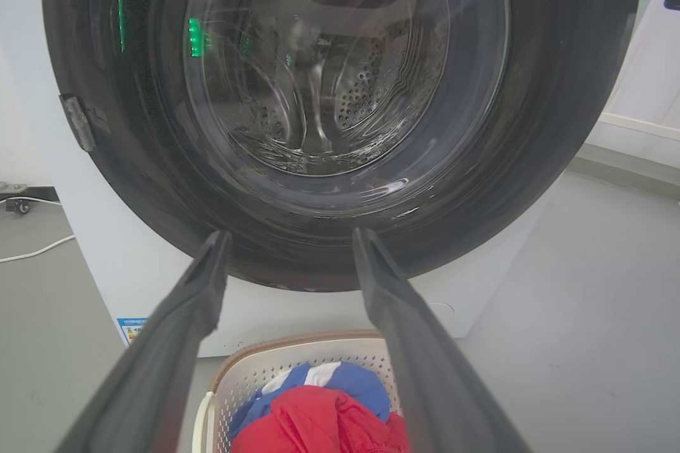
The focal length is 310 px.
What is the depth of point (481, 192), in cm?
34.0
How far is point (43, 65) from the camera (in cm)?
25.2
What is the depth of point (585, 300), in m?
0.727
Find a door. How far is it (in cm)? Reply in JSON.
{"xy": [127, 163], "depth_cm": 28.3}
